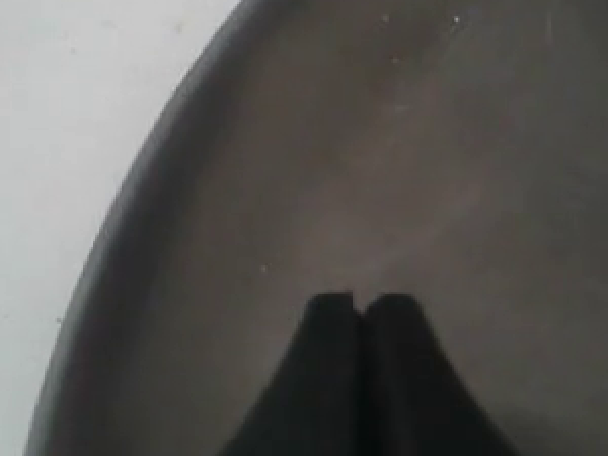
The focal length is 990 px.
Operator: What is the distance between the camera and the surface at (126, 349)?
A: 16.1cm
B: 8.2cm
Robot: A: 16.1cm
Operator: How far into the scene is the surface at (380, 317), counting from the camera?
A: 6.5cm
B: 10.9cm
C: 18.4cm
Robot: B: 10.9cm
Operator: What depth does the camera see the surface at (351, 37) at?
A: 17.3cm
B: 10.9cm
C: 27.3cm
D: 6.9cm
Robot: A: 17.3cm
Operator: Report the point-to-point distance between the surface at (351, 37) and the surface at (11, 94).
A: 8.1cm
B: 14.1cm
Robot: A: 8.1cm
Operator: How far away from the viewer does the surface at (11, 94) sit?
A: 35.4cm
B: 12.8cm
C: 21.3cm
D: 58.9cm
Robot: C: 21.3cm
